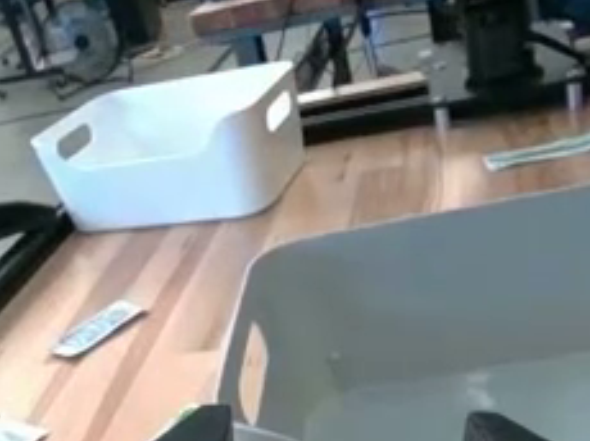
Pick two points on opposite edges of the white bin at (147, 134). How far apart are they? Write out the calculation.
True size ≈ 20.8 cm
Opposite edges: (48, 176), (301, 132)
Size in the image = √((301 - 48)² + (176 - 132)²) = 257 px
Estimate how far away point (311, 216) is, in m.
0.612
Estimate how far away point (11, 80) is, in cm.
404.5
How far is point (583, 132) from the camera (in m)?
0.625
